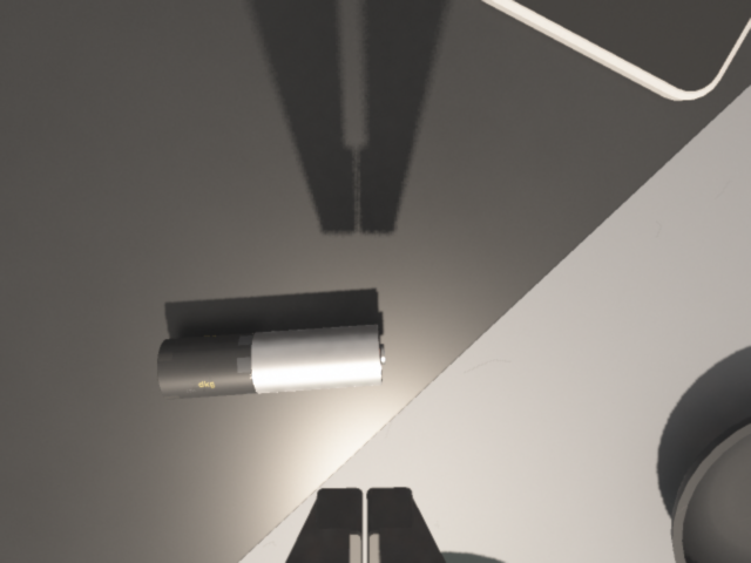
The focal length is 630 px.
TCP correction for the surface at (278, 8): 23 mm to the left; 112 mm up
Own-frame vertical fingertip shift toward the battery at (270, 361): up
the surface at (345, 174) from fingertips, gripper axes: 5 mm to the left; 66 mm up; 69 mm forward
gripper approach distance the battery at (270, 361): 51 mm
axial distance tip to the surface at (278, 8): 69 mm
the battery at (270, 361) sideways correction: 27 mm to the left
sideways alignment to the surface at (637, 199): 83 mm to the right
